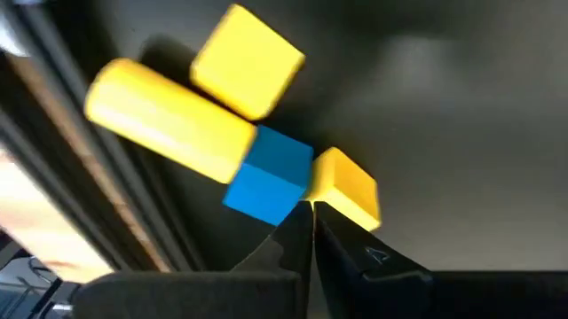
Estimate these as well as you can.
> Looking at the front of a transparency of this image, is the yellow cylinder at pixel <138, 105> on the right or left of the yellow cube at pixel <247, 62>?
Left.
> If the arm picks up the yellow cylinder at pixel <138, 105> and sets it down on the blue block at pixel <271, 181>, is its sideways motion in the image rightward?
Yes.
